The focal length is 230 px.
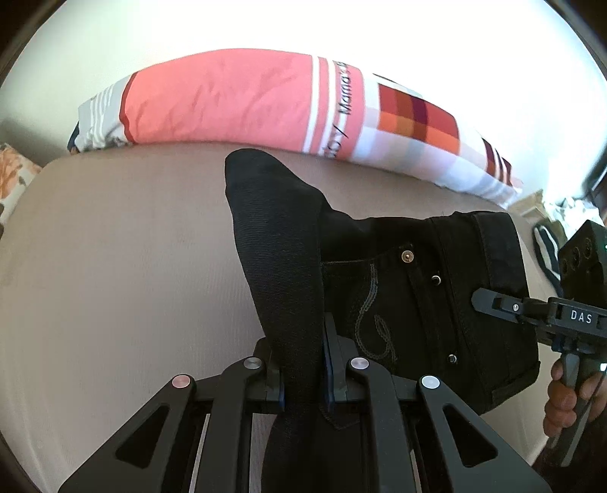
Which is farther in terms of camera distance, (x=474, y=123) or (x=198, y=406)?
(x=474, y=123)

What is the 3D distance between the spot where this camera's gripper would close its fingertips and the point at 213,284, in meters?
0.10

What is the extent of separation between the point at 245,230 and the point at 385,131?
29.9 centimetres

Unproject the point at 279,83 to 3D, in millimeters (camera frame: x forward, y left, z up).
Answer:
(251, 33, 234)

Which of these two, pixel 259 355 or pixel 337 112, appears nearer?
pixel 259 355

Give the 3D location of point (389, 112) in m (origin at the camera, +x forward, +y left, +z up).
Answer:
(0.278, -0.125, 0.211)

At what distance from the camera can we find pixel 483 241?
0.14m

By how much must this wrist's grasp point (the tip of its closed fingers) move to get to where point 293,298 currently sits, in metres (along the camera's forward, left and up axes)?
(-0.040, 0.004, 0.018)

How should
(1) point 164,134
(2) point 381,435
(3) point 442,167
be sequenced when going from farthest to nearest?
(3) point 442,167 → (1) point 164,134 → (2) point 381,435

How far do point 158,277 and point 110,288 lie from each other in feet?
0.17

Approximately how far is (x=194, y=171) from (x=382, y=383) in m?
0.30

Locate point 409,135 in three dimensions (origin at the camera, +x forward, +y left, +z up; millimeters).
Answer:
(297, -161, 186)

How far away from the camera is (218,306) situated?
185 millimetres

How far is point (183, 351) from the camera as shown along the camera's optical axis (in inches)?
6.14

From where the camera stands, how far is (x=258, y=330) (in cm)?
18.2

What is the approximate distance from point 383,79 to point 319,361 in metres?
0.39

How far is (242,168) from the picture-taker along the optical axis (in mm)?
113

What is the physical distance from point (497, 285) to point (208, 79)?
15.72 inches

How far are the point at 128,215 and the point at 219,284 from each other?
0.14 meters

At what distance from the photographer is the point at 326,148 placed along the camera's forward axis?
0.32m

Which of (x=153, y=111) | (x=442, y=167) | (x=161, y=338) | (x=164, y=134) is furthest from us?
(x=442, y=167)

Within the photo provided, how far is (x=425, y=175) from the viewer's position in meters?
0.37

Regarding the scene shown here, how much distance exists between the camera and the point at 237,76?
0.784 feet

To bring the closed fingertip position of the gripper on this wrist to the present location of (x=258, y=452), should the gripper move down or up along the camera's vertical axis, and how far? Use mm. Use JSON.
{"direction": "down", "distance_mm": 110}

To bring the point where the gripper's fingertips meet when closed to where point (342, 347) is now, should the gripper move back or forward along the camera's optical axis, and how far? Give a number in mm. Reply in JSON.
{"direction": "back", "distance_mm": 42}

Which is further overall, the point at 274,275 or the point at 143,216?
the point at 143,216

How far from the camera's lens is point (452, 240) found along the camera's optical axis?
0.15 metres
